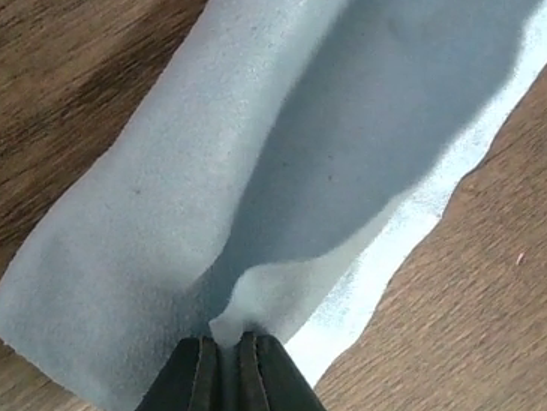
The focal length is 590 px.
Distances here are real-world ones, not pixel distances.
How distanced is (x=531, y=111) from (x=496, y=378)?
0.059 m

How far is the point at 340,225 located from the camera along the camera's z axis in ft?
0.330

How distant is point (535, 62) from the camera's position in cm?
11.0

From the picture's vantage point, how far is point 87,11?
87mm

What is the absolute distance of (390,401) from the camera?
0.128 meters

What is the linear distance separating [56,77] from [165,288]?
0.037 meters

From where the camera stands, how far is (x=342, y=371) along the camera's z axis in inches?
4.81

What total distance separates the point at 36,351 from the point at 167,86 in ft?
0.148

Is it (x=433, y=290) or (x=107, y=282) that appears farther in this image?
(x=433, y=290)

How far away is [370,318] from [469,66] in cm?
5.2

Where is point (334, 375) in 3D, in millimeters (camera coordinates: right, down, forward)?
(12, 34, 122)

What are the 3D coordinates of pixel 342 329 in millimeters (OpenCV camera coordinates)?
(12, 22, 108)

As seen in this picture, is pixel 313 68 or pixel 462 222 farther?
pixel 462 222

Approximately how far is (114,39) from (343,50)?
0.120 ft

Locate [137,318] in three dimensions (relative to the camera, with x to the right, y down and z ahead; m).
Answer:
(-0.022, 0.018, 0.092)

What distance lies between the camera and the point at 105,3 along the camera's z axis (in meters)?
0.088

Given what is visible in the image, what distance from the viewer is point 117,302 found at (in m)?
0.091

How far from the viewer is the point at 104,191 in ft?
0.284

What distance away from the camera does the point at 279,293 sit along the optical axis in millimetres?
99

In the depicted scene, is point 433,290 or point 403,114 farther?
point 433,290
